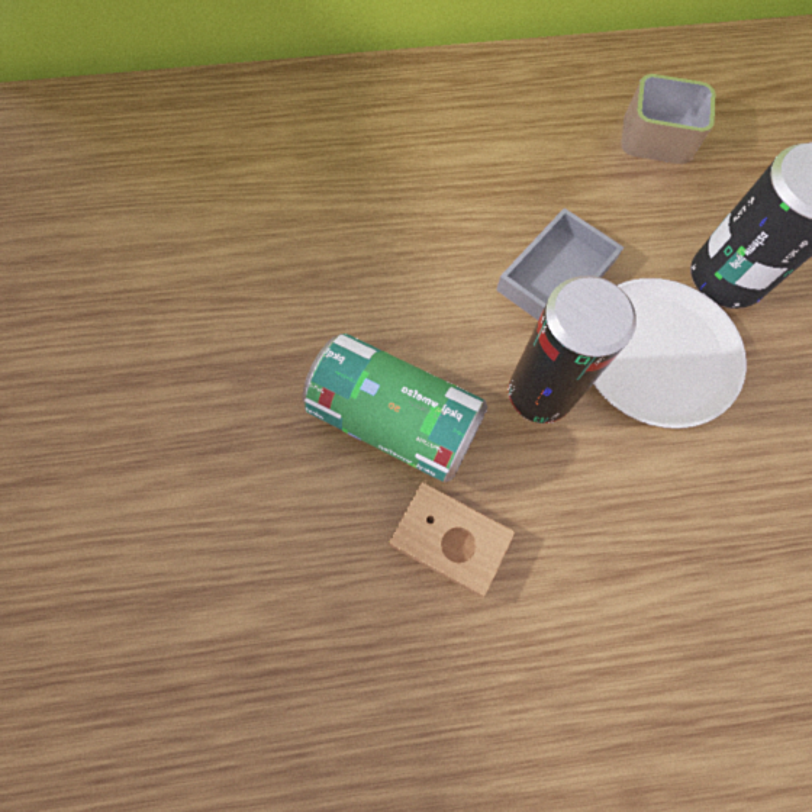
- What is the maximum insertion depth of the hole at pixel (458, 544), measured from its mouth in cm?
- Approximately 1.4 cm
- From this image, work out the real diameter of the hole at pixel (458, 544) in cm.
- Approximately 2.5 cm
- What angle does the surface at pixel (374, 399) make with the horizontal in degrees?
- Approximately 20°
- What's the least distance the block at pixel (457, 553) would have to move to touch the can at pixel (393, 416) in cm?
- Approximately 0.7 cm
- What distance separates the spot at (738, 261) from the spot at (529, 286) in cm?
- Approximately 15.8 cm
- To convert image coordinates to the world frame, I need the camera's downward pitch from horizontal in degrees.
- Approximately 70°
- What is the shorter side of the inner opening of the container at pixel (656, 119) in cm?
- Approximately 5.2 cm
